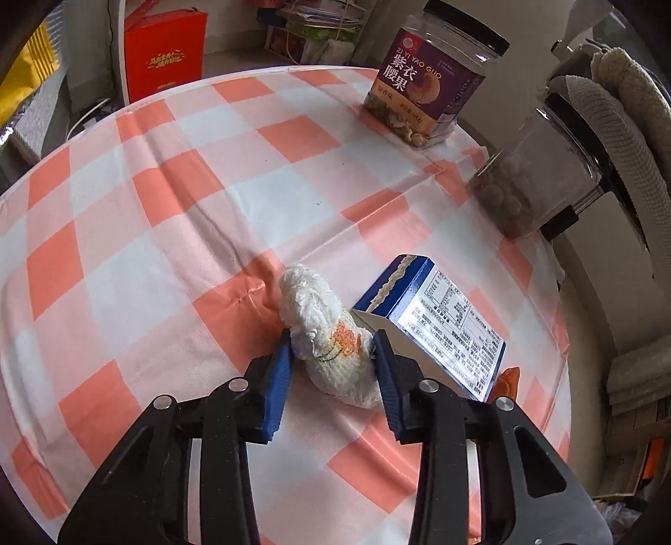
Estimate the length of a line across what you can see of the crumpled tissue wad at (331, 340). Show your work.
True size: about 3.0 cm
Edge pixels: (304, 365), (354, 321)
Size in pixels = sqrt((354 - 304)^2 + (365 - 321)^2) = 67 px
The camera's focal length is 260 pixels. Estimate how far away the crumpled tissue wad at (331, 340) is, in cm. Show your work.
Distance from the camera = focal length * true size / size in pixels = 260 * 3.0 / 67 = 11.6 cm
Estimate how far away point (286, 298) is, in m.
0.12
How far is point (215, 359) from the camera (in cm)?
11.5
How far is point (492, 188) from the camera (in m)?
0.24
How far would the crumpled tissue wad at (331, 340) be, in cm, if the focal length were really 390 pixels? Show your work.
Distance from the camera = focal length * true size / size in pixels = 390 * 3.0 / 67 = 17.5 cm
